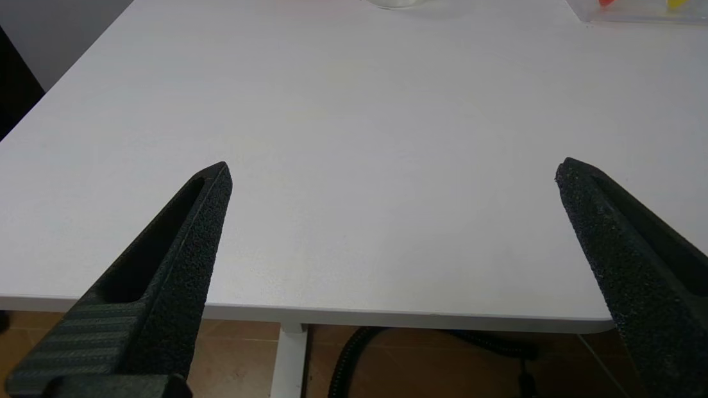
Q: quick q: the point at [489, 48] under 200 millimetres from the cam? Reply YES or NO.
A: NO.
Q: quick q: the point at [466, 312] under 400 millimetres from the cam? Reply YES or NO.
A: YES.
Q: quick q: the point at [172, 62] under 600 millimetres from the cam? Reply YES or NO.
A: YES.
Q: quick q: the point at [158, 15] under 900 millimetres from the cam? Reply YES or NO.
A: YES.
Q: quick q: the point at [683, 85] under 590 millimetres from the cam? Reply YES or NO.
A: YES.
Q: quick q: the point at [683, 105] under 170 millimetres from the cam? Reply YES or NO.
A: NO.
